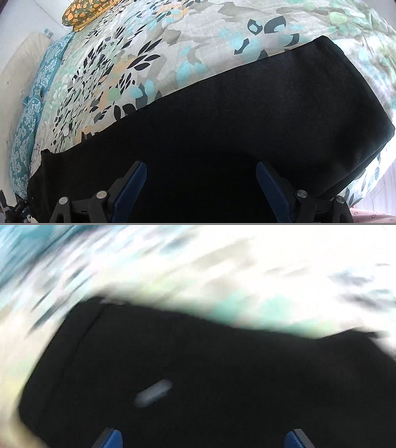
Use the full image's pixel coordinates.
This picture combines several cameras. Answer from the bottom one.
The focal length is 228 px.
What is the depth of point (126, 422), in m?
0.17
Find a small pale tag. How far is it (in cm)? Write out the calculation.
Pixel: (154, 392)
Endpoints: (134, 404), (172, 382)
Size in the image = sqrt((172 - 134)^2 + (404 - 382)^2) = 44 px
Actual size: about 3.7 cm
Depth = focal length * actual size / size in the image = 228 * 3.7 / 44 = 19.2 cm
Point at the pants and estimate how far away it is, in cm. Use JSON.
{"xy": [223, 383], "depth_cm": 18.9}
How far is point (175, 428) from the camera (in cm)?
17.2
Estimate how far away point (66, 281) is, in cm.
27.6
